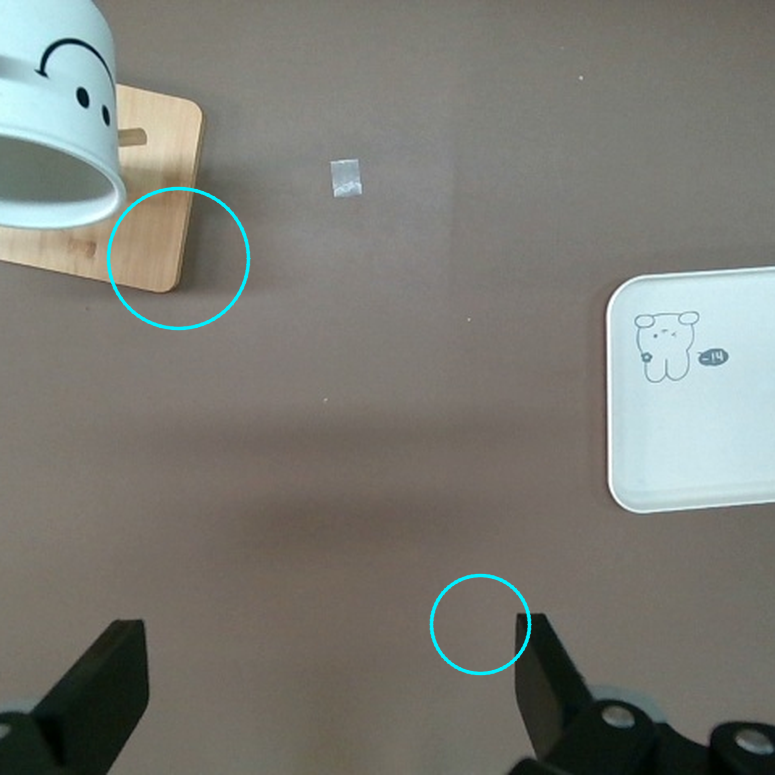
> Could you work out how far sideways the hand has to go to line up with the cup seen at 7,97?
To line the gripper up with the cup seen at 7,97, it needs to move 13.3 cm to the left.
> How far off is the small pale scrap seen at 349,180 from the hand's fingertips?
The distance separating the small pale scrap seen at 349,180 from the fingertips is 44.4 cm.
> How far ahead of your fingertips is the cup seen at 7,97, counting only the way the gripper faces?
The axial distance from the jaws to the cup seen at 7,97 is 9.2 cm.
